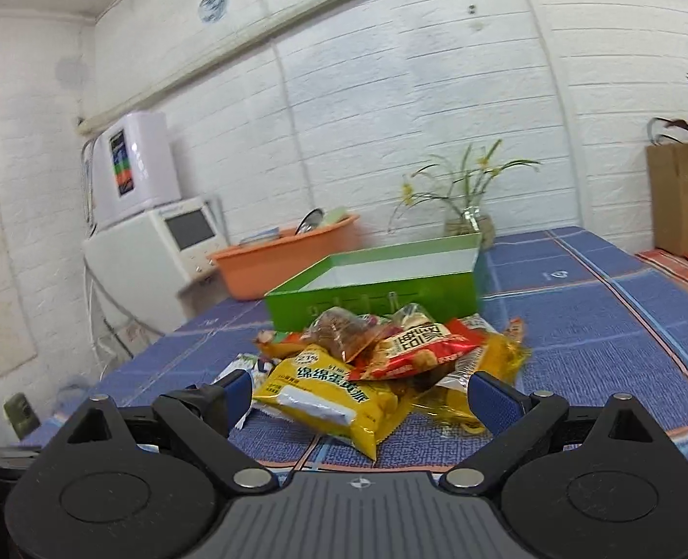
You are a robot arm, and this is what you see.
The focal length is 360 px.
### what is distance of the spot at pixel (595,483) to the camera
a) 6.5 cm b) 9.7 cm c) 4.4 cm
c

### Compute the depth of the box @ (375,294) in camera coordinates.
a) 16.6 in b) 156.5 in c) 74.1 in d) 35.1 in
a

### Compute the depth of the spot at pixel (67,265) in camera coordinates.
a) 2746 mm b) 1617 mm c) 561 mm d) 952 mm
d

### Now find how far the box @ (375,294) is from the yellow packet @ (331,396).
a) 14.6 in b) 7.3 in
b

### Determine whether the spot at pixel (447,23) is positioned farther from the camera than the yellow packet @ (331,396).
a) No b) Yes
b

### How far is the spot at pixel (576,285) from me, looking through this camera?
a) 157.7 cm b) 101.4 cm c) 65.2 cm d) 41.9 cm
d

